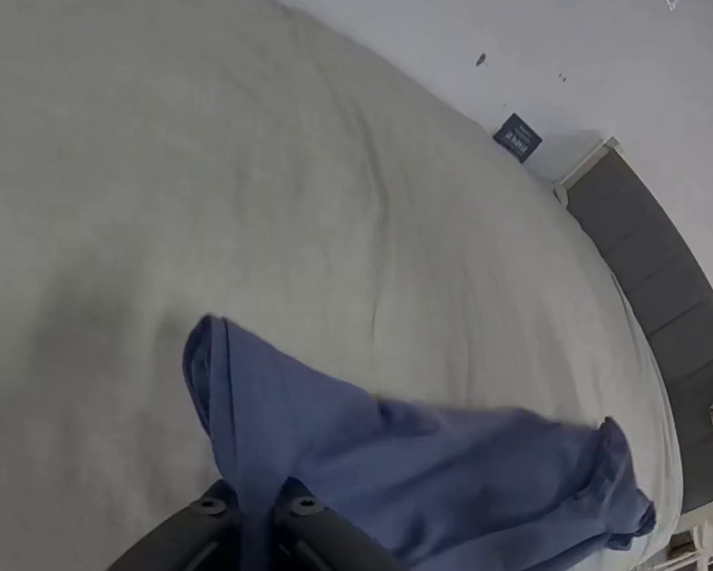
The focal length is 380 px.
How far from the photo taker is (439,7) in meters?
0.896

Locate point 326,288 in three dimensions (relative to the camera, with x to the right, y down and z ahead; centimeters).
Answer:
(-2.1, 0.2, 27.2)

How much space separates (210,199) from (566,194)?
4.690 feet

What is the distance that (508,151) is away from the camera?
130.0 centimetres

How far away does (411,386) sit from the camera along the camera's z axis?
27.7cm

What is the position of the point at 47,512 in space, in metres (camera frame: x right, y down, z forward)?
(-0.119, 0.093, 0.100)

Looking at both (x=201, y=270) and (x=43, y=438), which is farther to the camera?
(x=201, y=270)

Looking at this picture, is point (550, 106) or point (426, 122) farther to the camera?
point (550, 106)

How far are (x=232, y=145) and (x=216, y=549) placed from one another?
29.7cm

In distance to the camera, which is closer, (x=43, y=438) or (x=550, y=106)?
(x=43, y=438)

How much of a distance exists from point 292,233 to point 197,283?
93mm

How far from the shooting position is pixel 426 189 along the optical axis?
0.495m

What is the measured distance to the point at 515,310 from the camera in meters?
0.483

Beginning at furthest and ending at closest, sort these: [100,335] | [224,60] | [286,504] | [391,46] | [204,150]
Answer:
[391,46]
[224,60]
[204,150]
[100,335]
[286,504]

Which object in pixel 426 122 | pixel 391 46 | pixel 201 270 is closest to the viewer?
pixel 201 270

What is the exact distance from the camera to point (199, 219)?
0.762 feet

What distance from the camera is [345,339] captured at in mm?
258

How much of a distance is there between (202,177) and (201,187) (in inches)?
0.47

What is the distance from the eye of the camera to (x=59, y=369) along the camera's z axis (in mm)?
133

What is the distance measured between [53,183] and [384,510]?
27.2cm

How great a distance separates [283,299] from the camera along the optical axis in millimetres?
242

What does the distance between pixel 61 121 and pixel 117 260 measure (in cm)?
13.3

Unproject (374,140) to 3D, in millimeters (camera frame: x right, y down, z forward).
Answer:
(29, -186, 482)
